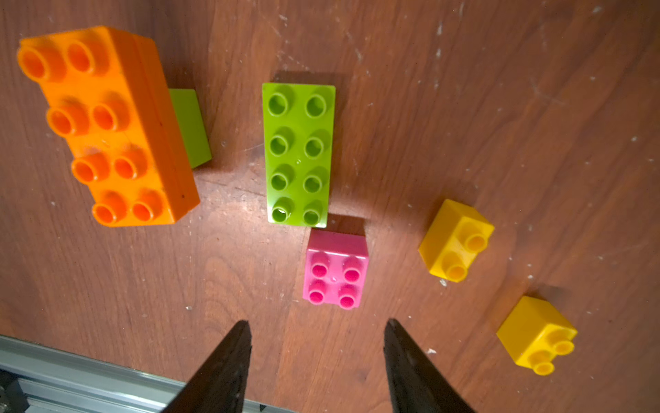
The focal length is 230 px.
If the hand keeps moving straight where it points, how far until the fingertips are level with the short lime-green brick at (189, 124)? Roughly is fine. Spell it out.
Five centimetres.
Relative move from jaws to the pink brick at (335, 269)? Roughly is fine. Spell it out.
Right one centimetre, then up one centimetre, then forward three centimetres.
Tell me the horizontal and vertical moves to align the end effector with the long lime-green brick at (298, 154). Roughly is fine. Spell it out.
Left one centimetre, then up six centimetres.
Is the long lime-green brick at (298, 154) beyond where the jaws end up after a 3 centimetres advance along their pointing direction?
Yep.
